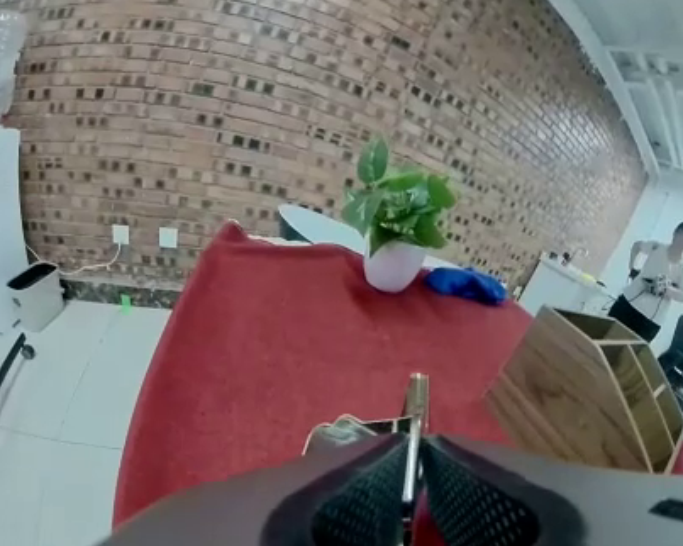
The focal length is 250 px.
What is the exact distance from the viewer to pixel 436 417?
0.681 feet

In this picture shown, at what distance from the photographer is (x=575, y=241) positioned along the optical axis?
2.158 metres

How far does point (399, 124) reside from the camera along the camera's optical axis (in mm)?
1322

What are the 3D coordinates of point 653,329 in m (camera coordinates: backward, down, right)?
(-1.085, 0.410, 2.517)

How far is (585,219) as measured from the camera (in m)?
2.039

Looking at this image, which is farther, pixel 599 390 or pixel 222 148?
pixel 222 148

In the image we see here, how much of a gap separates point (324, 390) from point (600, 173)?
132.40 inches

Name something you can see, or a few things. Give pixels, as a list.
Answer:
- thin metal clip [414, 397]

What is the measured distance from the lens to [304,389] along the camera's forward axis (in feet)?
0.717

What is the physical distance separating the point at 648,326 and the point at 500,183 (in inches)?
70.65

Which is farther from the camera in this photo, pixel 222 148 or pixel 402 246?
pixel 222 148

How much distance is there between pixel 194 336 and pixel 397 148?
4.731ft

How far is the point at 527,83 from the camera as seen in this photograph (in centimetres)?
128.7

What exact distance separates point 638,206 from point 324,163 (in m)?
4.544

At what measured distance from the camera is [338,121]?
4.150ft

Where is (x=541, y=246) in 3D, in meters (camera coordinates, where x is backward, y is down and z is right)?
(-2.043, -0.317, 1.942)

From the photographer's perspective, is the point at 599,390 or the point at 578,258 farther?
the point at 578,258

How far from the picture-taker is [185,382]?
7.76 inches
